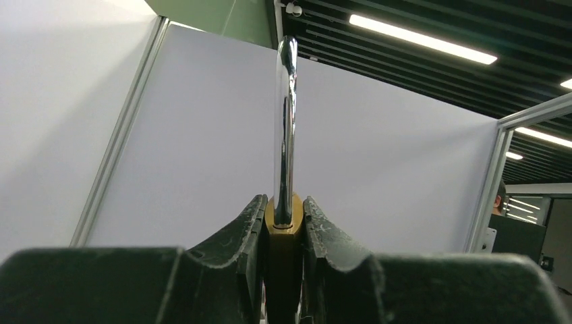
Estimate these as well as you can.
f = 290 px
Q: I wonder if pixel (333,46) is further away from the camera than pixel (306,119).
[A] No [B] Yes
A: B
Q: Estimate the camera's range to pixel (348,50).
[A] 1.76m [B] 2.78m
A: B
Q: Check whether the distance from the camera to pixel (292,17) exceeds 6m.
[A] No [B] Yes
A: A
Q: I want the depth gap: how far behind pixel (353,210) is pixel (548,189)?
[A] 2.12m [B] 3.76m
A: B
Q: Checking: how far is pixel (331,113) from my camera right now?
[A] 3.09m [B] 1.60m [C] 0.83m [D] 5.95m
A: C
